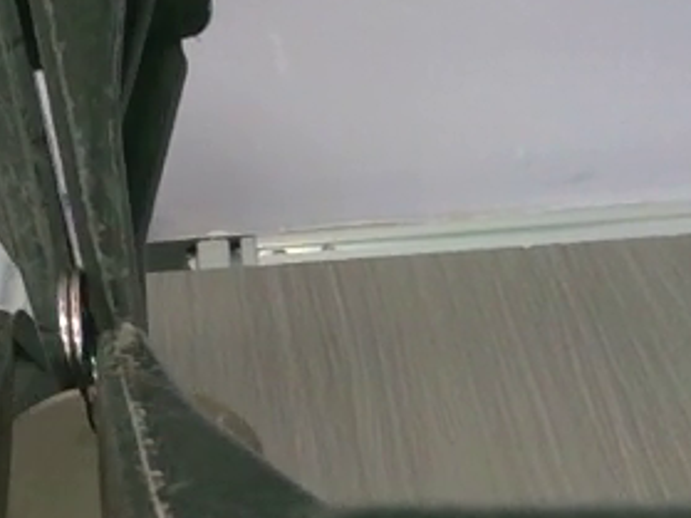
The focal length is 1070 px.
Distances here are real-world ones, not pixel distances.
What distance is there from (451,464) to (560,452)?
0.182ft

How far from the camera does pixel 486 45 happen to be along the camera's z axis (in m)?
0.727

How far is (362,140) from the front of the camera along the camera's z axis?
0.761 metres

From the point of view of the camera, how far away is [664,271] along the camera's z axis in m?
0.708

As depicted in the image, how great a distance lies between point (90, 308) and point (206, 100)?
1.921 feet

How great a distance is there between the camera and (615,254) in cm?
72.1

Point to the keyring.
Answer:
(68, 318)

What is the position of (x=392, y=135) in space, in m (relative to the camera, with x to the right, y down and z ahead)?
(0.028, -0.085, 0.760)

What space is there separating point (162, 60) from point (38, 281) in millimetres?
66

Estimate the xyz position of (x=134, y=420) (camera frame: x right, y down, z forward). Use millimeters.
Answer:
(-20, 16, 103)

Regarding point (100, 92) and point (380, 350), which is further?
point (380, 350)

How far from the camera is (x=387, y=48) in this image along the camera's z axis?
0.718 meters

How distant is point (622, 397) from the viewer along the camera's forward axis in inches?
24.81

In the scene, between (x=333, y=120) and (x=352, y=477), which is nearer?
(x=352, y=477)

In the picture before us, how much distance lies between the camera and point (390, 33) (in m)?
0.711

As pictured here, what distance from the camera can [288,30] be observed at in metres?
0.699

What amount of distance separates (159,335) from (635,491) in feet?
0.886
